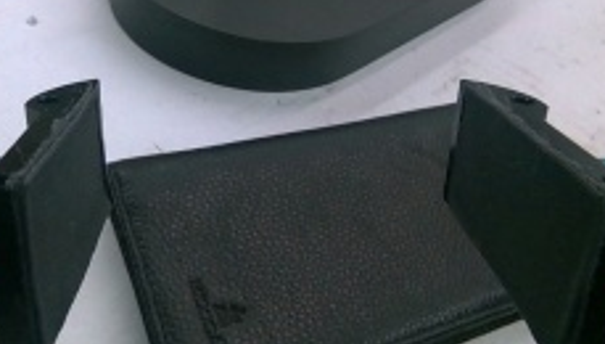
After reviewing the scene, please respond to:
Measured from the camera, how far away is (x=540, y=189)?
89mm

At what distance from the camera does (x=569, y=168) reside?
0.272ft

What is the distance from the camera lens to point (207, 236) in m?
0.194

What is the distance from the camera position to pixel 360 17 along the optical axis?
337 mm

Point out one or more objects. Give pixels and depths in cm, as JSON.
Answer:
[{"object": "wallet", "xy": [313, 258], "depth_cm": 20.0}]

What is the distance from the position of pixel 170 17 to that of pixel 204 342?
14.5cm

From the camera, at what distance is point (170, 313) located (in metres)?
0.174

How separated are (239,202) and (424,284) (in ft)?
0.227

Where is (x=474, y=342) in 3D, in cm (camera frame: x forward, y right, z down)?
(21.4, 5.8, 5.8)

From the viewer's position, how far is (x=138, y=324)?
0.603 ft

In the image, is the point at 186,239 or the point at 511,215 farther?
the point at 186,239

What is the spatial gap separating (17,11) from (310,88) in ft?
0.499

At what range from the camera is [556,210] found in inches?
3.36

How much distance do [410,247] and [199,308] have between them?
0.081m

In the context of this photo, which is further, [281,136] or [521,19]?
[521,19]

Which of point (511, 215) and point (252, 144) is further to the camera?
point (252, 144)

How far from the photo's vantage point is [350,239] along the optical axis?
210mm

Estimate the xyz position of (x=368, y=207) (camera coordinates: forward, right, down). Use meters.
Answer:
(0.222, 0.024, 0.013)
